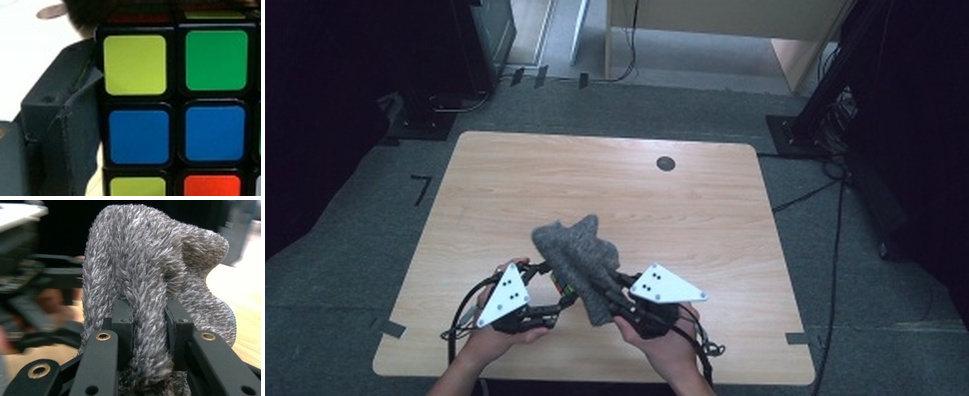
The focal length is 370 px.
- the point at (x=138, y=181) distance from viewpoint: 0.100 metres
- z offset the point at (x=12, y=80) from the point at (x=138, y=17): 0.303 metres
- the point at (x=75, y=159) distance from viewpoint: 0.082 metres
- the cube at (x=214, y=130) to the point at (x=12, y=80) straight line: 0.334 metres
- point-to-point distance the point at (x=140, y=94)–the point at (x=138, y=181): 0.024 metres
